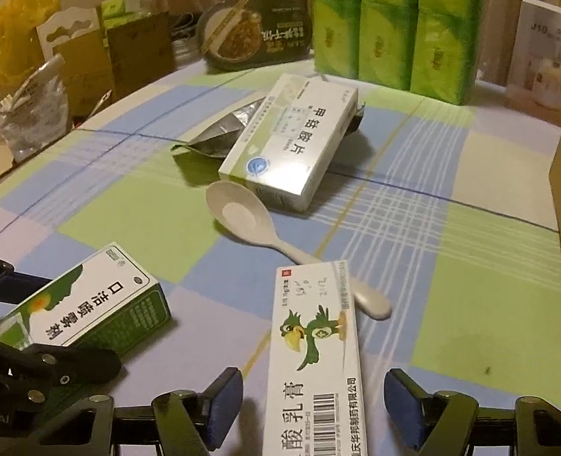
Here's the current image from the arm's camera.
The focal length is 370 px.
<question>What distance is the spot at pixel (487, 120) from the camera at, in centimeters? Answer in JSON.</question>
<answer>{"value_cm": 44.1}</answer>
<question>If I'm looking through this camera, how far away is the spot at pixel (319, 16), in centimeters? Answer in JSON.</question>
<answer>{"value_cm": 52.5}</answer>
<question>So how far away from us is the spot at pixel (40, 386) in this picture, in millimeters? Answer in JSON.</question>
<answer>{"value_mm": 119}</answer>
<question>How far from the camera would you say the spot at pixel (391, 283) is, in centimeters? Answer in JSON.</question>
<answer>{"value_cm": 22.4}</answer>
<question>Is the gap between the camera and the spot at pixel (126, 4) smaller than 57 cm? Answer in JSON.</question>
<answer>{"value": false}</answer>
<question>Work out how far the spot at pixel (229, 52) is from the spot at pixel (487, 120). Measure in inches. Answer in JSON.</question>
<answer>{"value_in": 16.2}</answer>
